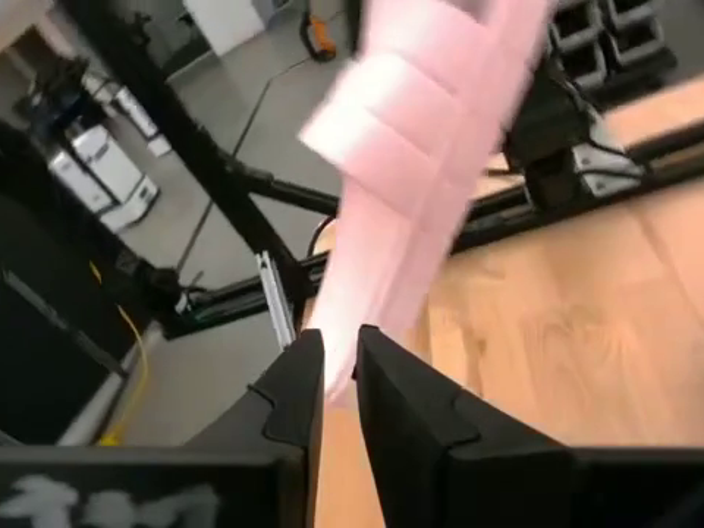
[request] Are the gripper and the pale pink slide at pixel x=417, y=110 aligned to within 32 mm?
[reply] No
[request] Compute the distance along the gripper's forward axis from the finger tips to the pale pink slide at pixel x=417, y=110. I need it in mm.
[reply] 91
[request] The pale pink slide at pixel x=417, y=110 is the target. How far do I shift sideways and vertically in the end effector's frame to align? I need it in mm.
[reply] 36 to the right / 48 up
